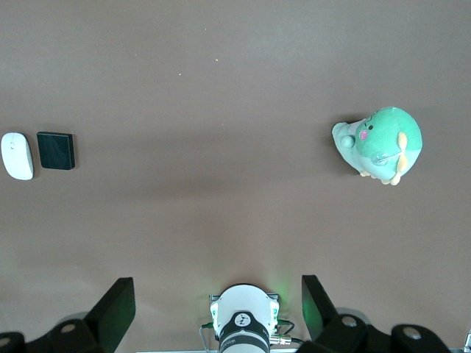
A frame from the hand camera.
### If the fingers spread to 300 millimetres, is the toy too wide for them?
no

### quick one: does the toy move right or left to get to the white mouse?
left

